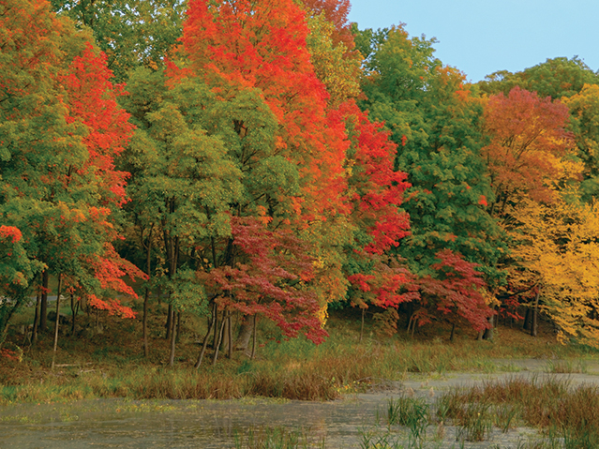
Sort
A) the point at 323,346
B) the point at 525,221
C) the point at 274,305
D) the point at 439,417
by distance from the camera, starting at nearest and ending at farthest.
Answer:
the point at 439,417, the point at 274,305, the point at 323,346, the point at 525,221

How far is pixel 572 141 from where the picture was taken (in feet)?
136

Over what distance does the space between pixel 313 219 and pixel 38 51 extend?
12874 millimetres

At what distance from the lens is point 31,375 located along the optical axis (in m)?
22.5

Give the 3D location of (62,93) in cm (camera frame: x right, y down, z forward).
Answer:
(-733, -405, 2222)

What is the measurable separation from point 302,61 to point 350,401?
14.7m

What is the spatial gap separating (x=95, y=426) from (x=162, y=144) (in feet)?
41.2

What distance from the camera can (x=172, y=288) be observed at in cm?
2466

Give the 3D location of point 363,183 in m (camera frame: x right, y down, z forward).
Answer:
(3.13, -2.03, 35.93)

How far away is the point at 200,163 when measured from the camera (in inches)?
953

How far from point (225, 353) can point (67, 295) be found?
8.18 meters

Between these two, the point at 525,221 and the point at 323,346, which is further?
the point at 525,221

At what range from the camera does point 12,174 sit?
66.7 ft

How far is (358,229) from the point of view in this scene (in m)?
34.5

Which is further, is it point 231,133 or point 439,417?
point 231,133

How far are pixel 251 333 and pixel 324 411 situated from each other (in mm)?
15899

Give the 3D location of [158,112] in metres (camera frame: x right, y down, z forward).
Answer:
(-4.80, -3.80, 24.63)

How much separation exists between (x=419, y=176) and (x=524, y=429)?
88.4 ft

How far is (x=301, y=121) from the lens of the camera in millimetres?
27572

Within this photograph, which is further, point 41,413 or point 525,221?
point 525,221

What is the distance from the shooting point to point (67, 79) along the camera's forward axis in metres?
23.2

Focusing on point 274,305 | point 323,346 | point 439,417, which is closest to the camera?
point 439,417

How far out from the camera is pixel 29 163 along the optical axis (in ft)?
68.3
